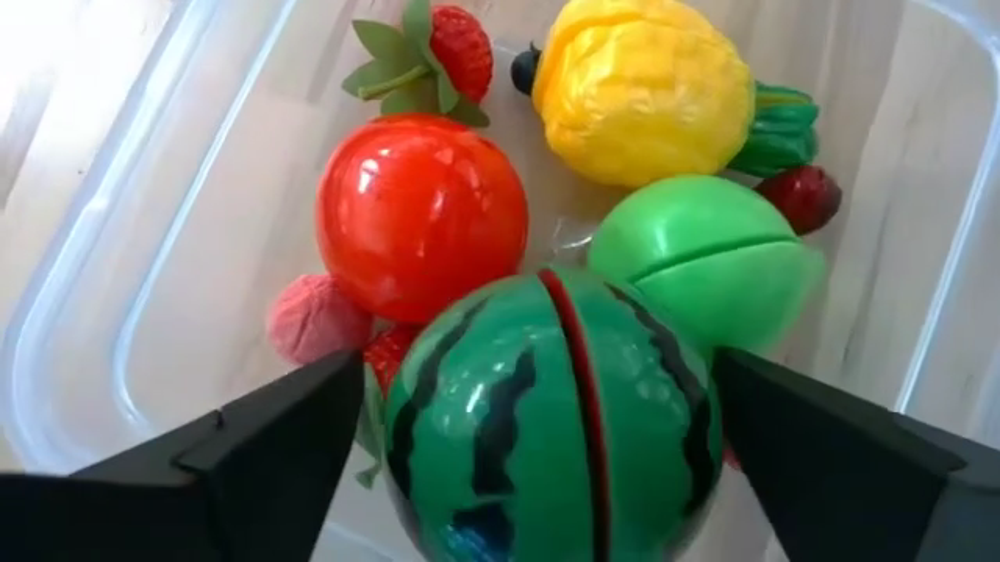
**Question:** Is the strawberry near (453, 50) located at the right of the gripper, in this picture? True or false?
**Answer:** false

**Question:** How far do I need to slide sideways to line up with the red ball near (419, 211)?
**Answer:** Seen from the wrist camera, the red ball near (419, 211) is offset from the fingertips by 2.9 cm to the left.

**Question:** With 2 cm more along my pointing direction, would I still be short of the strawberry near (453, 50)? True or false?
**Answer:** true

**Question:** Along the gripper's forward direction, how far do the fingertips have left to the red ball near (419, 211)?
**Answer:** Moving straight along its axis, the tool tip reaches the level of the red ball near (419, 211) after 1.7 cm.

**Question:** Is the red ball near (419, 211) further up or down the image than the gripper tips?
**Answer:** In the image, the red ball near (419, 211) appears further up.

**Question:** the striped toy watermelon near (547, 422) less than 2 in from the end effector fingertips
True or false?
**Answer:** true

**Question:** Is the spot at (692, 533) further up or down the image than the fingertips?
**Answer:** The spot at (692, 533) is further down in the image.

